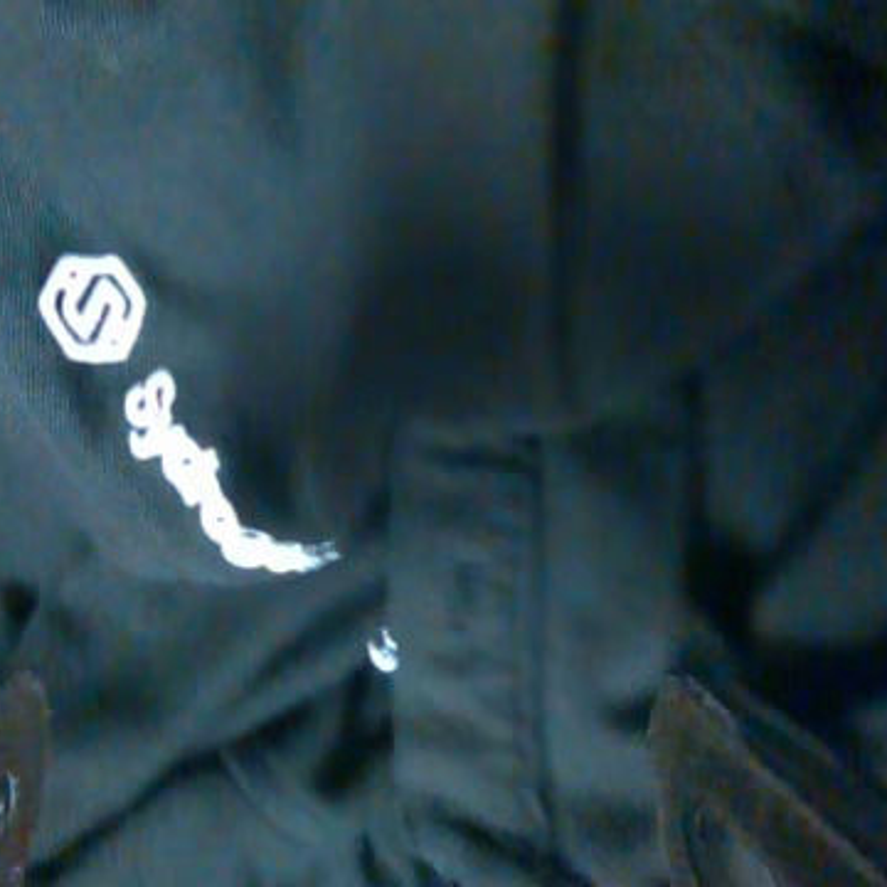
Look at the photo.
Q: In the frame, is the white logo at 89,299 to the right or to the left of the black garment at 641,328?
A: left
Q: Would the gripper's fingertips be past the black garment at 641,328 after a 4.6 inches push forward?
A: Yes.
